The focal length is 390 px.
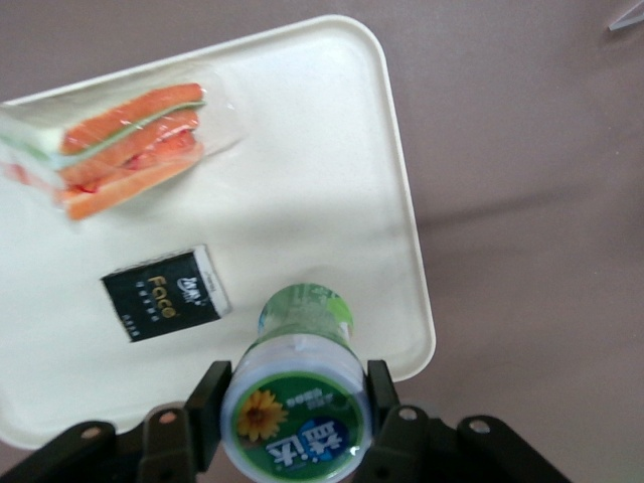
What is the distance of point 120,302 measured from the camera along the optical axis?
272mm

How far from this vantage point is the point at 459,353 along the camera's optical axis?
12.39 inches

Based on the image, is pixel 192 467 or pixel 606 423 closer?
pixel 192 467

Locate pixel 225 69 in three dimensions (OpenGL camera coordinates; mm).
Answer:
(-67, 115, -257)

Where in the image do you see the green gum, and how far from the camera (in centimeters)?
(298,397), 13.1 centimeters

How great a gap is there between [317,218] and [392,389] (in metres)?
0.176

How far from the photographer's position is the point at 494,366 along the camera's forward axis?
31.7 cm

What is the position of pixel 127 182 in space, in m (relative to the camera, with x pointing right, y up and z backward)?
(-0.108, 0.032, -0.208)

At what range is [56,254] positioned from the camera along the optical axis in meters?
0.294

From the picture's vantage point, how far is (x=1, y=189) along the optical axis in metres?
0.281

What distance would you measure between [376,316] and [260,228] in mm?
113

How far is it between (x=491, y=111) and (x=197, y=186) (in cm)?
21.2

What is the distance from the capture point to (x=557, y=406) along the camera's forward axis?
32.6cm

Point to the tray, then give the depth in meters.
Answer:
(332, 192), 0.278 meters

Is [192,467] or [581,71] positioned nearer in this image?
[192,467]

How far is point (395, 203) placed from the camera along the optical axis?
27.9 cm

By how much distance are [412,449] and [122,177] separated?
0.628 ft

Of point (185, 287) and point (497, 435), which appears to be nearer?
point (497, 435)

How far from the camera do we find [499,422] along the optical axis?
0.098 metres
